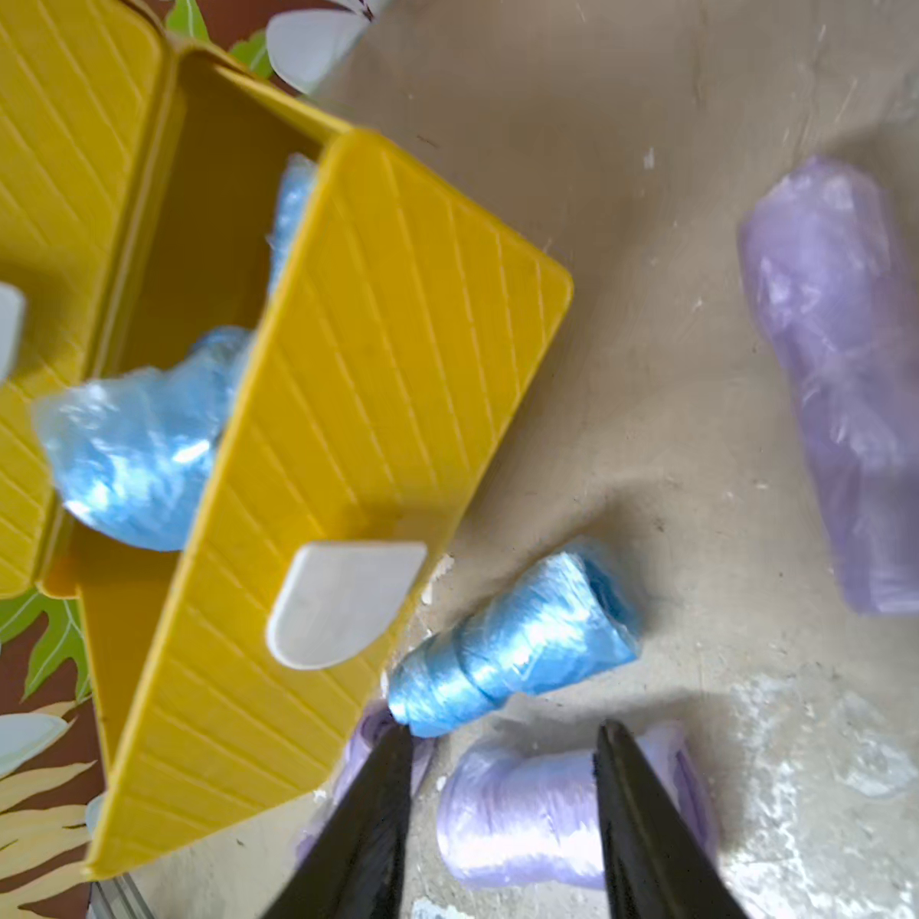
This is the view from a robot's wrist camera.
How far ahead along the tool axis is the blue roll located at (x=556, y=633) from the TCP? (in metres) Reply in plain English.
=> Along the gripper's pointing direction, the blue roll located at (x=556, y=633) lies ahead of the fingertips by 0.071 metres.
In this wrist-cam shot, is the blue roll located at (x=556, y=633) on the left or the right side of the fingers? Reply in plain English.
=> The side of the gripper that the blue roll located at (x=556, y=633) is on is the right.
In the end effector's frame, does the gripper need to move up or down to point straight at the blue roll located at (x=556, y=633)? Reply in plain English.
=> In the gripper frame, pointing straight at the blue roll located at (x=556, y=633) requires the gripper to move down.
